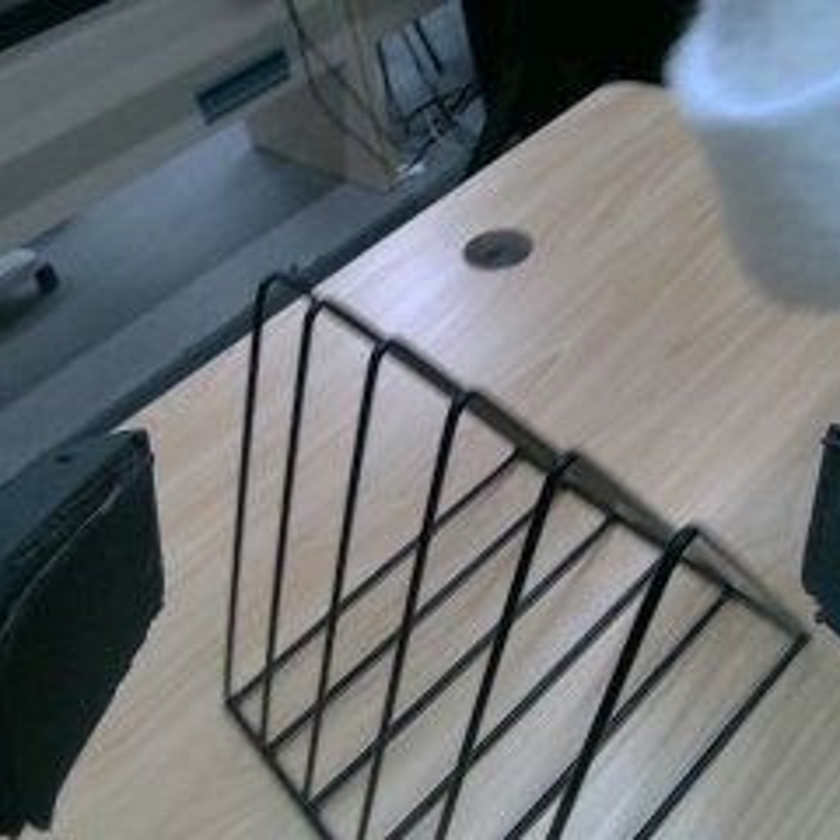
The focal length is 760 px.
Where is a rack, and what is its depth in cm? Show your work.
Location: (463, 652)
Edge pixels: (238, 512), (688, 789)
Size in pixels = sqrt((688 - 238)**2 + (789 - 512)**2) = 528 px
Physical size ~ 25.2 cm
Distance from the camera = focal length * physical size / size in pixels = 760 * 25.2 / 528 = 36.3 cm
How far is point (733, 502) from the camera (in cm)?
35.5
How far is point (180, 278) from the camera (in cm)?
172.0
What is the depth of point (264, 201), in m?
1.885
